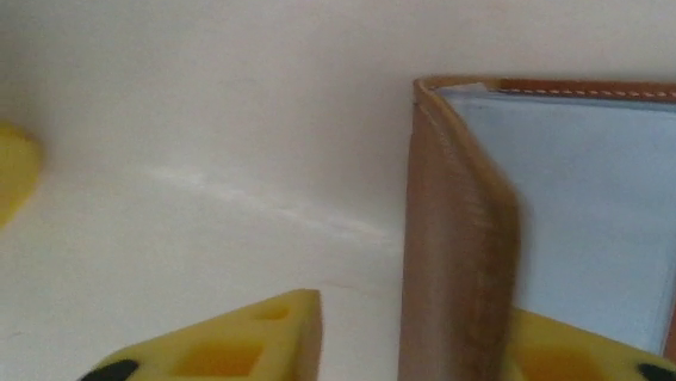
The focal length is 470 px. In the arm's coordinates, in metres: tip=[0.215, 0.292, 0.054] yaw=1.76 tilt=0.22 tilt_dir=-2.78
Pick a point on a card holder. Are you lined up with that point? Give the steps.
Card holder: at (618, 177)
Where the gripper would land: (390, 228)
Error right in the picture ≈ 0.061 m
Error up in the picture ≈ 0.016 m
Picture right, in the arm's axes = (cos(yaw), sin(yaw)) = (cos(1.76), sin(1.76)) = (-0.188, 0.982)
Picture up, in the arm's axes = (-sin(yaw), cos(yaw)) = (-0.982, -0.188)
Move = error right × picture right + error up × picture up = 0.061 × (-0.188, 0.982) + 0.016 × (-0.982, -0.188) = (-0.027, 0.057) m
New position = tip + move = (0.215, 0.292) + (-0.027, 0.057) = (0.188, 0.349) m
Length of the move = √((-0.027)² + 0.057²) = 0.063 m
Lined up (within 0.02 m)? 0.063 ≥ 0.02, so no
